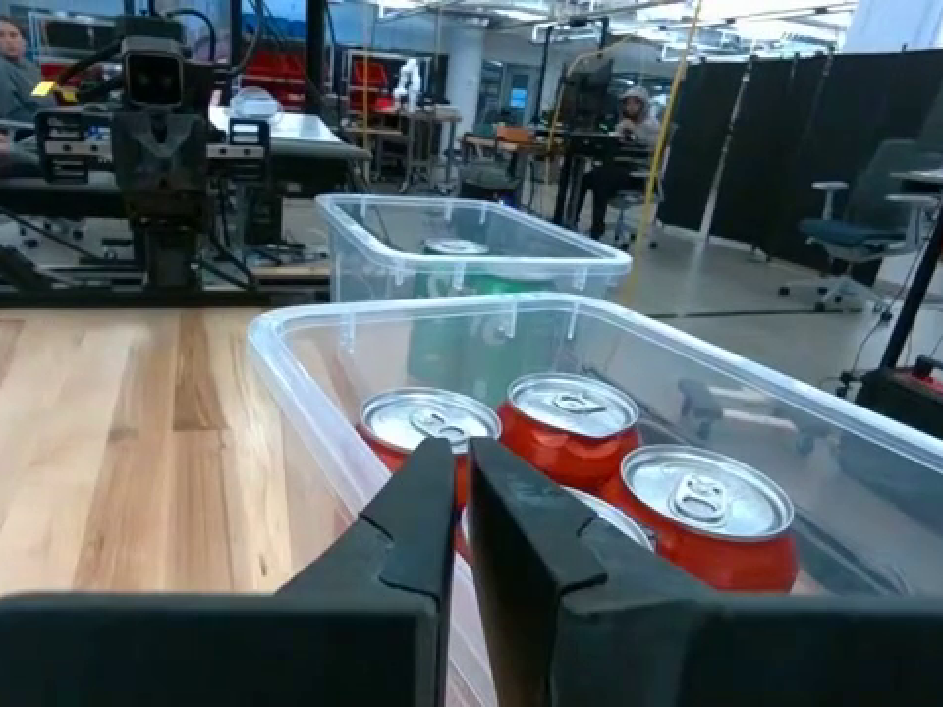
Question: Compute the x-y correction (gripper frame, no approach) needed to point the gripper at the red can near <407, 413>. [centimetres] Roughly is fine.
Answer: 1 left and 5 down

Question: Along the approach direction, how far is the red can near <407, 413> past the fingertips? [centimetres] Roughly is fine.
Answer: 12

